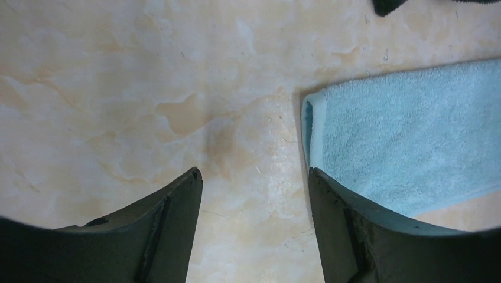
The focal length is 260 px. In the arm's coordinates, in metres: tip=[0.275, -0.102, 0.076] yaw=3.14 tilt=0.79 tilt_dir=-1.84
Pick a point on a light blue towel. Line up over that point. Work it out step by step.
Light blue towel: pixel (400, 130)
Going straight down, the gripper lands at: (234, 156)
Gap right in the picture: about 0.165 m
Gap up in the picture: about 0.019 m
Picture right, in the arm's axes = (cos(yaw), sin(yaw)) = (cos(3.14), sin(3.14)) = (-1.000, 0.002)
Picture up, in the arm's axes = (-sin(yaw), cos(yaw)) = (-0.002, -1.000)
Move = gap right * picture right + gap up * picture up = 0.165 * (-1.000, 0.002) + 0.019 * (-0.002, -1.000) = (-0.165, -0.019) m
Goal = tip + move = (0.275, -0.102) + (-0.165, -0.019) = (0.110, -0.121) m
Distance to move = sqrt((-0.165)^2 + (-0.019)^2) = 0.166 m
Lined up before moving (within 0.02 m)? 0.166 >= 0.02, so no
